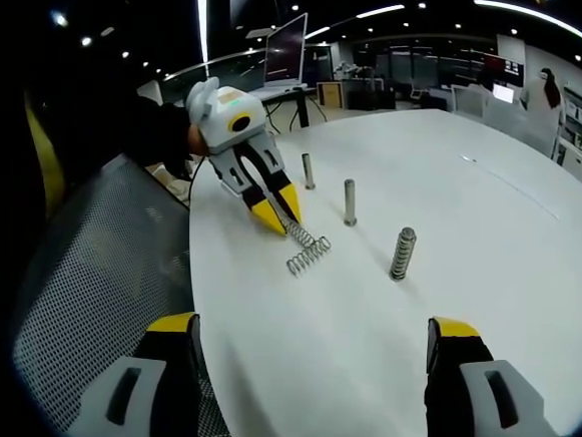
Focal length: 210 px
How far away does the spot at x=149, y=277 sit from the point where this was shot? Measure in millimeters. 207
The spot at x=465, y=155 is how far from the spot at x=205, y=71? Measure in millimeters. 5727
Quick one: depth of the spot at x=162, y=78? Measure in millimeters. 3809
Tell me how far into the scene the spot at x=238, y=126 sits, measured from the camera. Measure in millimeters. 215
How far does the camera sit from the spot at x=221, y=144? Measure in millimeters. 228
Give me the depth of the spot at x=395, y=363. Measure in millimeters. 121
Guess how far the spot at x=205, y=71 is from the lens. Measure in millimeters. 4062
